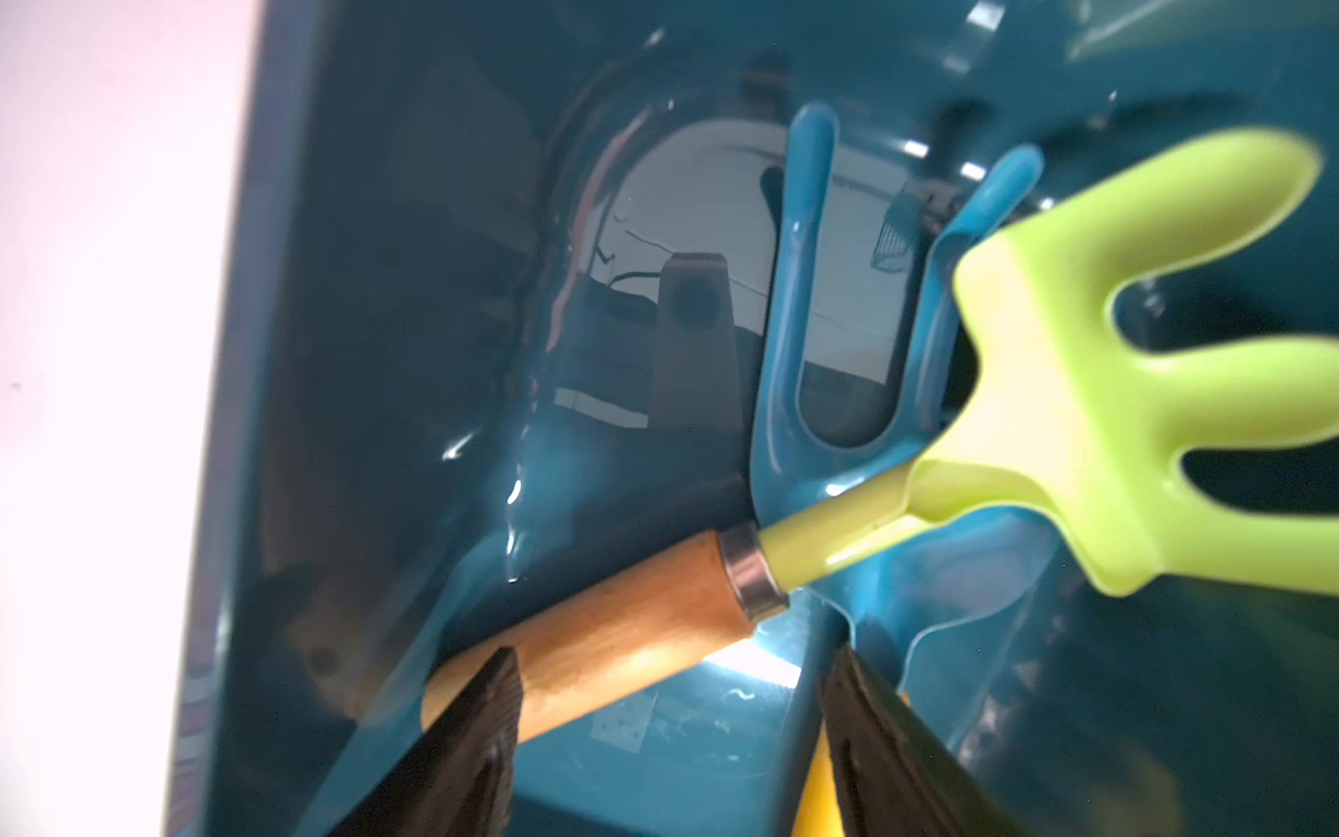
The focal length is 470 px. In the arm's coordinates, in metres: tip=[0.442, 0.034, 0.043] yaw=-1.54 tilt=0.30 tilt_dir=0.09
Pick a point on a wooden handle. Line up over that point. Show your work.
Wooden handle: pixel (639, 629)
Going straight down, the gripper lands at: (672, 635)
Gap right in the image ≈ -0.008 m
Gap up in the image ≈ 0.001 m
Image right, in the arm's axes = (cos(yaw), sin(yaw)) = (cos(-1.54), sin(-1.54)) = (0.031, -1.000)
Image up, in the arm's axes = (-sin(yaw), cos(yaw)) = (1.000, 0.031)
Move = gap right · image right + gap up · image up = -0.008 · (0.031, -1.000) + 0.001 · (1.000, 0.031) = (0.001, 0.008) m
Target = tip + move = (0.442, 0.034) + (0.001, 0.008) = (0.443, 0.042) m
Distance to move = √(0.001² + 0.008²) = 0.008 m
Lined up to begin with (within 0.02 m)? 0.008 < 0.02, so yes
